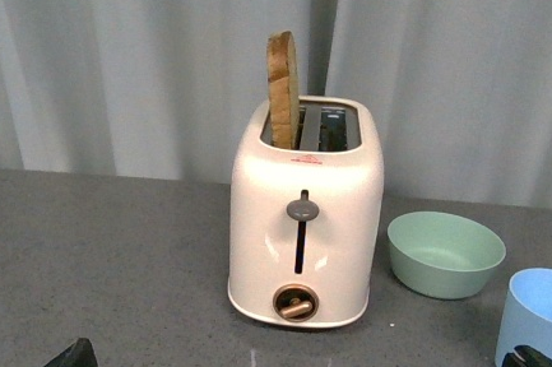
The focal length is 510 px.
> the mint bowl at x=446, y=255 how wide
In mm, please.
119
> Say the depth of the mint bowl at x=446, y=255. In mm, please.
591
